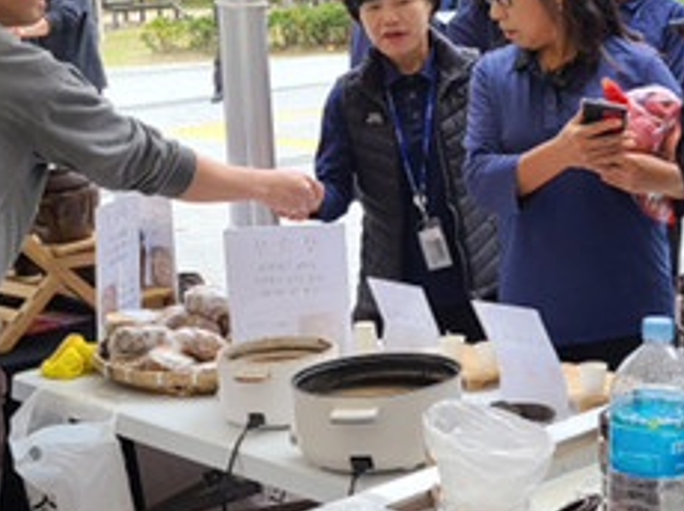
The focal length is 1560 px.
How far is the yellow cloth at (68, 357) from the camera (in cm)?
311.1
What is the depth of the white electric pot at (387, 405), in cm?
235.5
